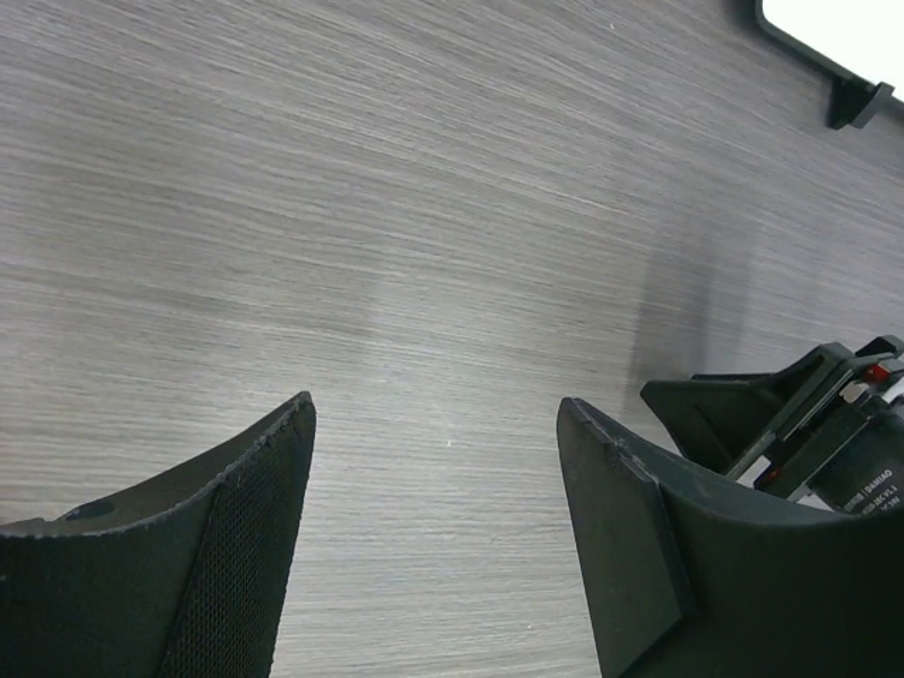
How much more forward travel do the fingers need to be level with the whiteboard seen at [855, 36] (cm)? 30.1
The whiteboard: left or right of the hand? right
